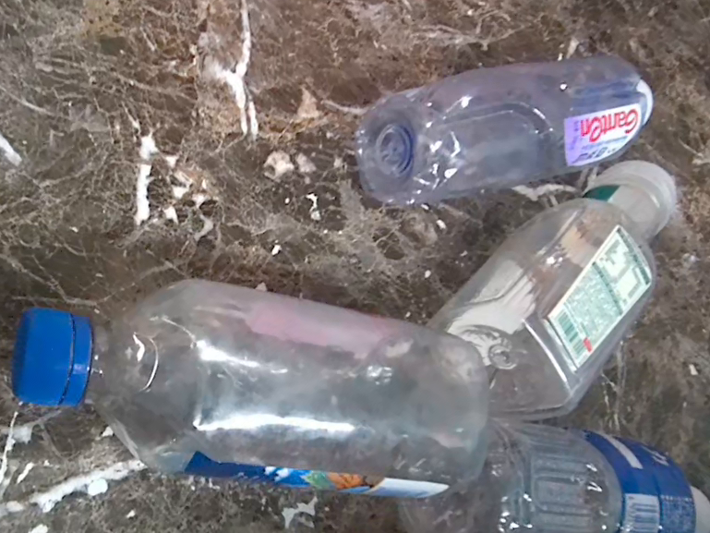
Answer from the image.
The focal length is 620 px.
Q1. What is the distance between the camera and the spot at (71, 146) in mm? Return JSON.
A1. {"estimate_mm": 245}

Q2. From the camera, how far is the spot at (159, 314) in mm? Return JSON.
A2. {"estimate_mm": 197}

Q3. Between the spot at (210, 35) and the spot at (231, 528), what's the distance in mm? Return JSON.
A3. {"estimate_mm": 212}

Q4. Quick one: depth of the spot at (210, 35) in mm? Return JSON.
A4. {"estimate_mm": 302}

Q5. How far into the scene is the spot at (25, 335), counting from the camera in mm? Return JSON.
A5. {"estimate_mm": 179}

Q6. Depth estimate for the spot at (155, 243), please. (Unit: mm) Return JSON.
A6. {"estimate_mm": 259}

